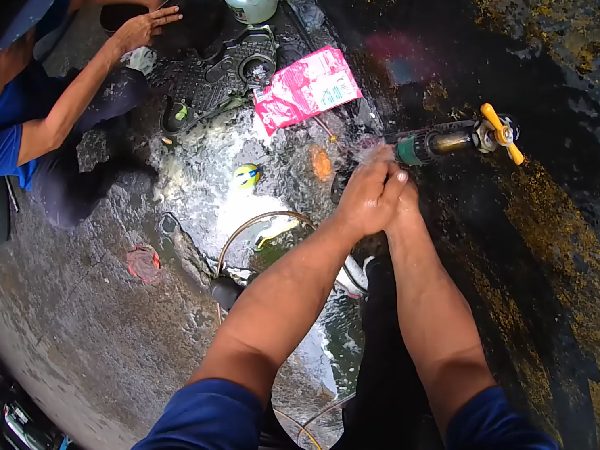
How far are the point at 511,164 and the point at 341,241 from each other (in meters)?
0.29

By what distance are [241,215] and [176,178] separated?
27.8 centimetres

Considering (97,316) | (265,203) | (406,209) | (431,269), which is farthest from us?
(97,316)

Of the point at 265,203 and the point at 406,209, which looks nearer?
the point at 406,209

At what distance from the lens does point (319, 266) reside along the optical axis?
0.31m

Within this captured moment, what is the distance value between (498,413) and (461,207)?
1.478ft

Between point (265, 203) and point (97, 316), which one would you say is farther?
point (97, 316)

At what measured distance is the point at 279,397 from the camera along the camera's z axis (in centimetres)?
111.4

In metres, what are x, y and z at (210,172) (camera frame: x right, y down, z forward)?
(-0.304, -0.181, 0.797)

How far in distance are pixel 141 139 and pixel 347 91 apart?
739 mm

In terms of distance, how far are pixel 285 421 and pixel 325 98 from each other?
1.71 m

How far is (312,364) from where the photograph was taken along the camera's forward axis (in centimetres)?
103.4

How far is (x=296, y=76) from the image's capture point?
654 millimetres

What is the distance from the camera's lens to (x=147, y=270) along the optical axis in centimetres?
88.7

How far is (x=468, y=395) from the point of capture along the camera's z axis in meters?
0.18

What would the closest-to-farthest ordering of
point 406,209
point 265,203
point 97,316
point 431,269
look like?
point 431,269 < point 406,209 < point 265,203 < point 97,316

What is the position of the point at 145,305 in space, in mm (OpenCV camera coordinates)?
(-723, 353, 938)

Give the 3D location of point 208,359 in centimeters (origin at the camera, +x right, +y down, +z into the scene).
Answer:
(-10.0, 13.8, 22.0)

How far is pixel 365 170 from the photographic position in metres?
0.35

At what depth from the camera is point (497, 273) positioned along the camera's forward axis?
1.319 ft

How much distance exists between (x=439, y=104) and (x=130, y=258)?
1.16 meters

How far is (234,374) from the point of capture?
8.04 inches
